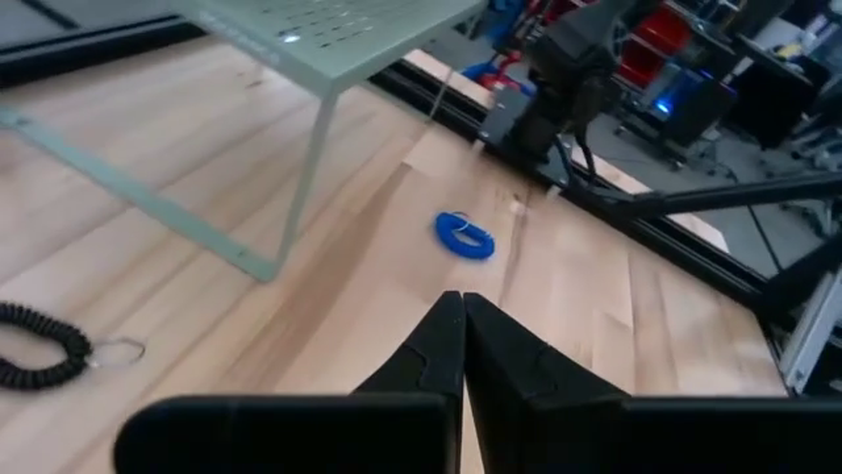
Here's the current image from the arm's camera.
Distance of the black coil at pixel x=38, y=349 from the lens?
It's about 0.201m away.
how big is the blue coil at pixel x=463, y=237 lengthwise
around 0.059m
